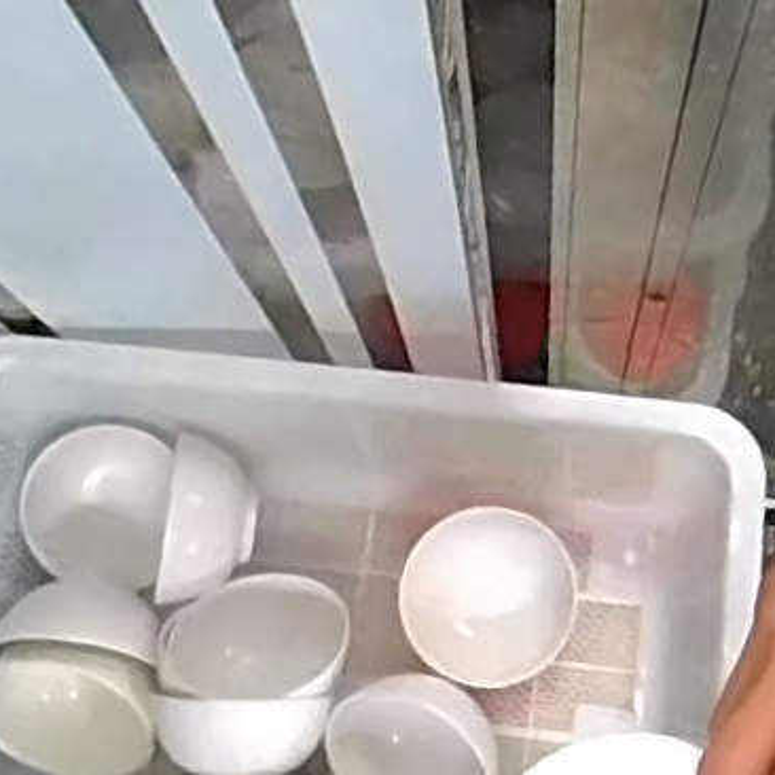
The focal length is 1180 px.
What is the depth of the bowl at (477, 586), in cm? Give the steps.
Edge pixels: (488, 505), (488, 689)
True size ≈ 13.0 cm
Size in pixels = 689 - 505 = 184 px
Distance from the camera = focal length · true size / size in pixels = 1180 · 13.0 / 184 = 83.4 cm
